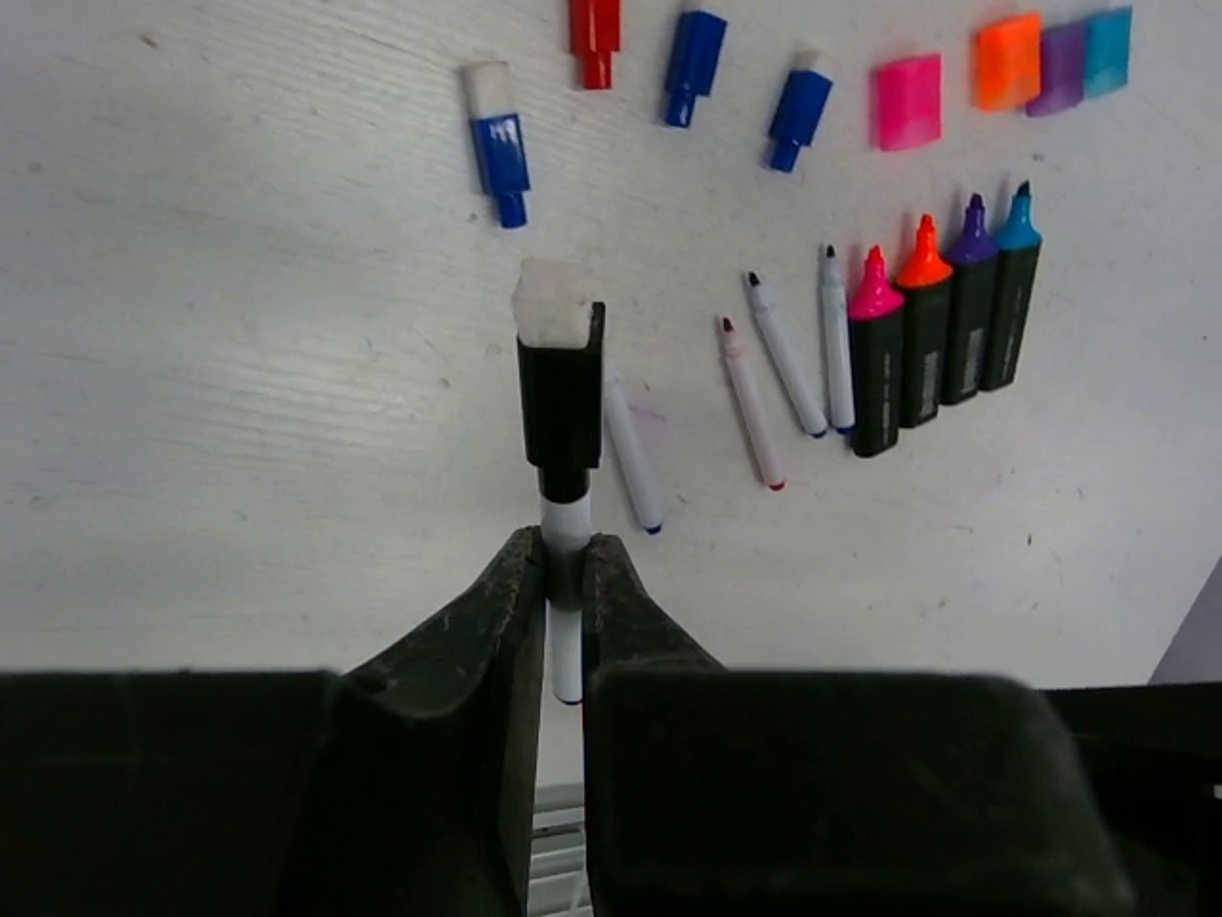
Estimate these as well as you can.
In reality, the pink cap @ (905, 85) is 25mm wide.
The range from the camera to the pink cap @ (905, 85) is 279mm.
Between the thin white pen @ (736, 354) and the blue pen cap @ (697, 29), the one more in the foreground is the blue pen cap.
